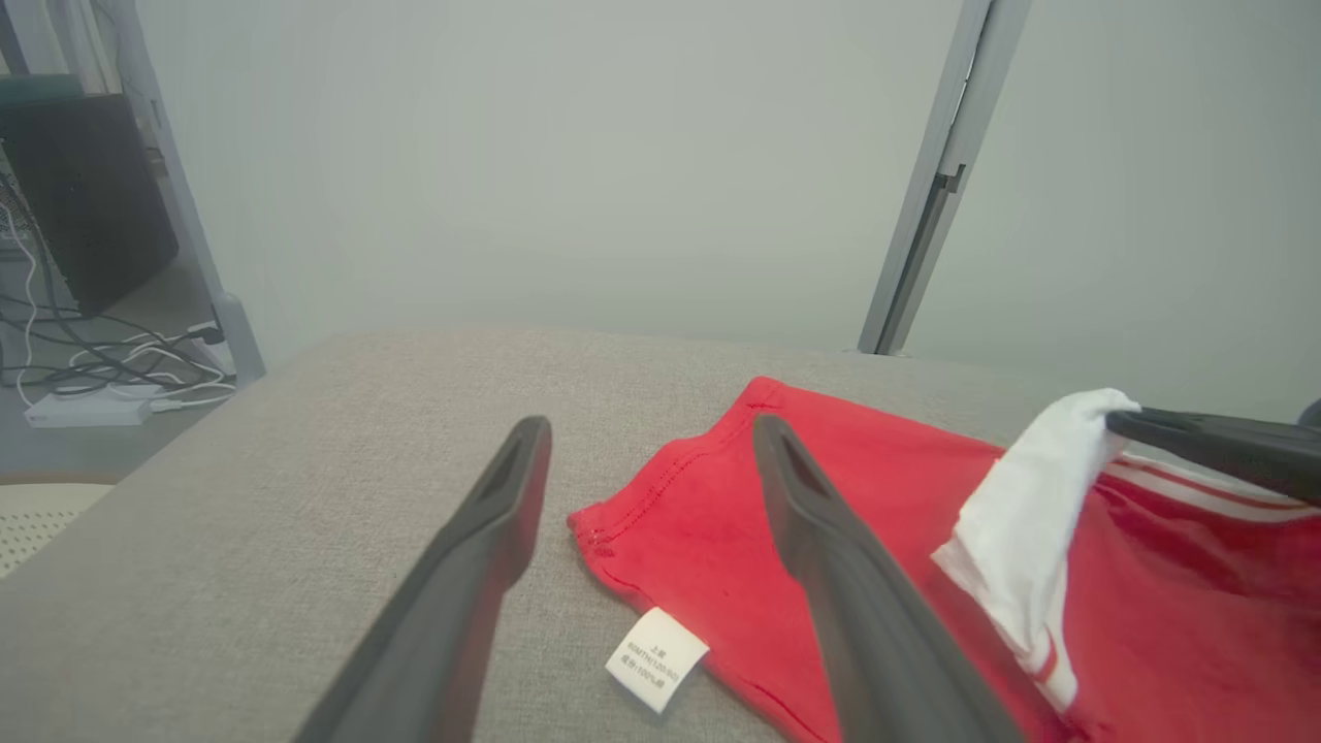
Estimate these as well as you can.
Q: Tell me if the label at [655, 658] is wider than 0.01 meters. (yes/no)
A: Yes
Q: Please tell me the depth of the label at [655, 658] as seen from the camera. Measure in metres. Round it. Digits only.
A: 0.18
